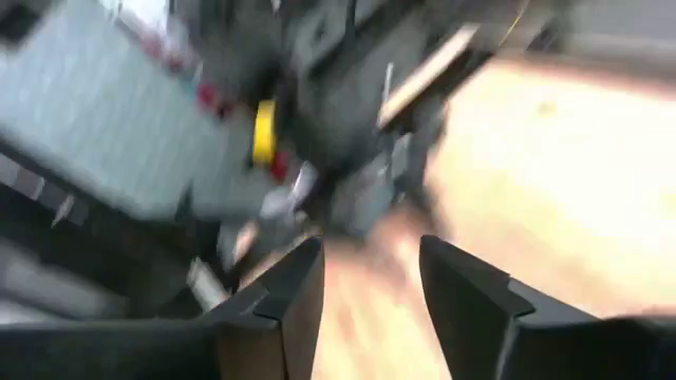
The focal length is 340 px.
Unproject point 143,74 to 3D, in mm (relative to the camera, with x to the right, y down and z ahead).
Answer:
(-1119, -641, 1881)

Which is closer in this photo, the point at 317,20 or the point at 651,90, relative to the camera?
the point at 651,90

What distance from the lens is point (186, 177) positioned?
2174 millimetres

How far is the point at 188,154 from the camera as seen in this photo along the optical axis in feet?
6.975

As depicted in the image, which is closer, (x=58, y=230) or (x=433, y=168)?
(x=433, y=168)

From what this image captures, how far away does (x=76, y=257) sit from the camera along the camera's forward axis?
6.836 feet

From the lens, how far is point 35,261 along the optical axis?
2.004m

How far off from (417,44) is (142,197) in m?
2.478

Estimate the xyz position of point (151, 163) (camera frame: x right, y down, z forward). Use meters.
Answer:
(-1.183, -0.166, 2.081)

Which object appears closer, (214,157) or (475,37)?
(475,37)

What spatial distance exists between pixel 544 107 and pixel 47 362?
23.17 inches

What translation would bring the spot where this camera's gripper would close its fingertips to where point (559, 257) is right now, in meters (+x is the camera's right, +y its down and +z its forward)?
(0.216, 0.052, 0.252)

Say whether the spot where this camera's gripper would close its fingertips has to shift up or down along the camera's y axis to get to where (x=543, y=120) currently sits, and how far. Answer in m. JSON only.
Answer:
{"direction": "up", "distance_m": 0.118}

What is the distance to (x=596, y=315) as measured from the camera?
0.310 metres

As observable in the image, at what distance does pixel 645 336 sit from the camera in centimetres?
3.6

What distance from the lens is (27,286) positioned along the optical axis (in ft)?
6.180

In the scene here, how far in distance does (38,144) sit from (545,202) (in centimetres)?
242.4

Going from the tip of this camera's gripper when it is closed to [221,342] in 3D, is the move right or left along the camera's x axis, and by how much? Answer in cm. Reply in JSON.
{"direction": "left", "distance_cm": 2.3}

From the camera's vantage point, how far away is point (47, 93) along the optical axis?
1.773 metres

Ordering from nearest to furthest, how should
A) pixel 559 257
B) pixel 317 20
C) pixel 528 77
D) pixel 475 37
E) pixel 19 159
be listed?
1. pixel 559 257
2. pixel 528 77
3. pixel 475 37
4. pixel 317 20
5. pixel 19 159

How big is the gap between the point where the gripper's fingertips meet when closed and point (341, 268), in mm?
473

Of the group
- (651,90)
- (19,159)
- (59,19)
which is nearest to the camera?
(651,90)

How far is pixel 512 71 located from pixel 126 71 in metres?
1.987

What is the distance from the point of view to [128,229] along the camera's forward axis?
2.120 meters

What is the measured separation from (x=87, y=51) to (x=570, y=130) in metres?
2.182

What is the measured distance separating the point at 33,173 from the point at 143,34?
3.314 ft

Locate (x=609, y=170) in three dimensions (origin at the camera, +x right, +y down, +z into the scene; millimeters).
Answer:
(299, -22, 385)
